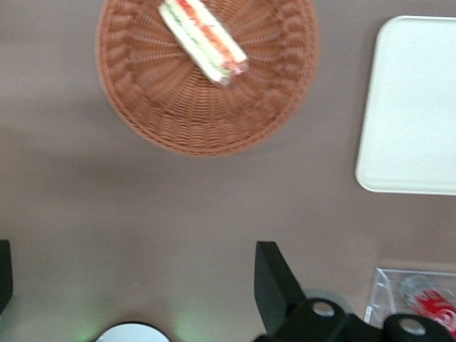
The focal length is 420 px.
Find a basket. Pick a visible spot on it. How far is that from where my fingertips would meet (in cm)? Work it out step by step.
Where the fingertips would meet: pixel (136, 247), depth ≈ 16.3 cm
Basket: pixel (156, 88), depth ≈ 60.4 cm
Forward = object depth - fingertip depth = 60.4 - 16.3 = 44.1 cm
Right of the fingertips ≈ -0.4 cm
Down from the fingertips ≈ -9.1 cm
Straight-line distance = √(forward² + right² + down²) = √(44.1² + (-0.4)² + (-9.1)²) = 45.0 cm
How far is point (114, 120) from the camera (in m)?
0.634
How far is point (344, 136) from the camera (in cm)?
62.8
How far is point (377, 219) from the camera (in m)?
0.661
